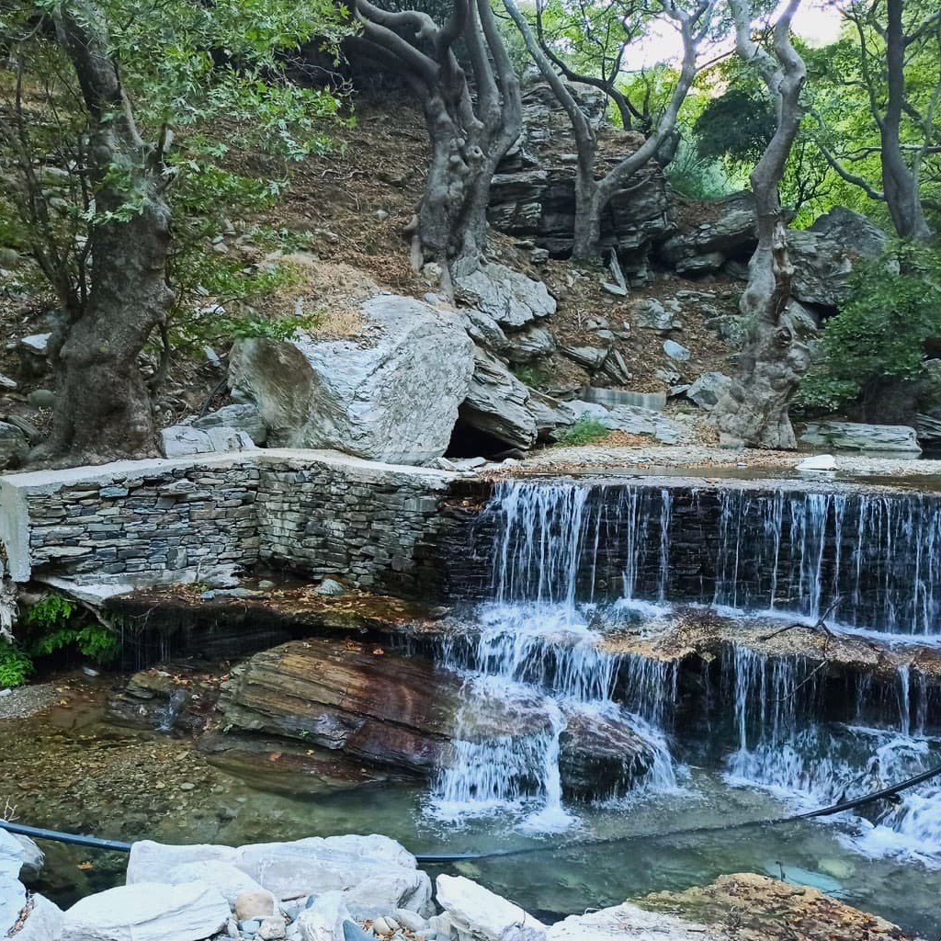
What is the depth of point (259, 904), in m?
2.908
